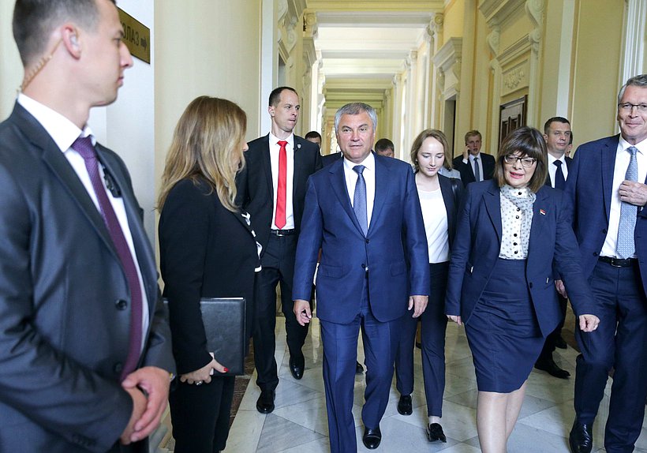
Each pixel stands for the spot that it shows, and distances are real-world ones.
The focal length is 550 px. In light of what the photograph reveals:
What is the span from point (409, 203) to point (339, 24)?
12.0m

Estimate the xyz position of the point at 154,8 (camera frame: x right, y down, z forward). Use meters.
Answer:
(-0.85, -1.10, 2.79)

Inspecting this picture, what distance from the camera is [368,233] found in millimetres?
2766

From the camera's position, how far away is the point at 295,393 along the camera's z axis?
3.82m

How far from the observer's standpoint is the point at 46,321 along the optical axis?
108cm

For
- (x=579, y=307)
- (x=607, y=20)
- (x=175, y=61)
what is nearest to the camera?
(x=579, y=307)

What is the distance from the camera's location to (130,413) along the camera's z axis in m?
1.13

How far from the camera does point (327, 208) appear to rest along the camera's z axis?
9.21ft

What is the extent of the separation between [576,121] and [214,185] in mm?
5417

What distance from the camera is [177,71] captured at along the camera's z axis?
3.25 meters

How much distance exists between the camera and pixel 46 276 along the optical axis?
1.06 m

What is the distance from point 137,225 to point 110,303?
0.22 metres

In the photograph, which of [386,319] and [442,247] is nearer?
[386,319]

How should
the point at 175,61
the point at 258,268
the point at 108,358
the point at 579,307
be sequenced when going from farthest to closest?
the point at 175,61
the point at 579,307
the point at 258,268
the point at 108,358

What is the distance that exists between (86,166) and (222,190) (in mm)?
777

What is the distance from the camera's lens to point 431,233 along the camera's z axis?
131 inches

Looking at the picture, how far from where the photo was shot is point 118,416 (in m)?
1.11

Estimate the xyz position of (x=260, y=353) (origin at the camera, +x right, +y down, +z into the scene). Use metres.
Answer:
(-0.41, 0.82, 3.57)

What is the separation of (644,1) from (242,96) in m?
3.83

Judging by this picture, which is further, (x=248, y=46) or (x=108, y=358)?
(x=248, y=46)

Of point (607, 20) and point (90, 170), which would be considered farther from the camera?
point (607, 20)

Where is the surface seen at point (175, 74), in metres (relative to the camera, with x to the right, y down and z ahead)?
(-0.86, -0.88, 3.21)

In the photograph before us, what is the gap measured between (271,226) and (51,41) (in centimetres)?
261
